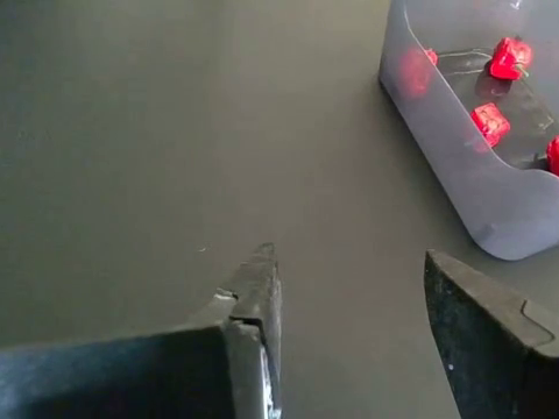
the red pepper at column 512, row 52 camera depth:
12 inches
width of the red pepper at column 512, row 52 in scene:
1 inch
